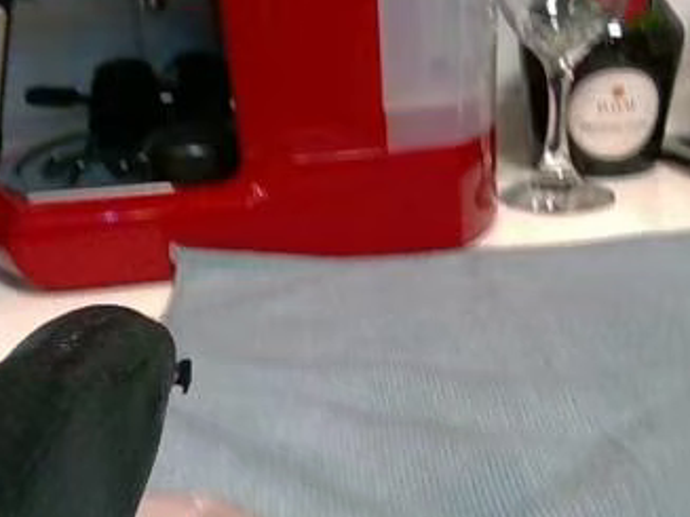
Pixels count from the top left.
The surface at (266, 197) lies at roughly 15.4 inches from the camera.
The straight-line distance between the surface at (636, 26) and the surface at (262, 368) is 12.8 inches.
In this photo, of the surface at (252, 486) and the surface at (636, 26), the more distant one is the surface at (636, 26).
The surface at (262, 368) lies at roughly 11.7 inches from the camera.
In camera coordinates, the surface at (575, 32) has a depth of 18.2 inches.
From the lens, the surface at (585, 224) is about 17.5 inches away.
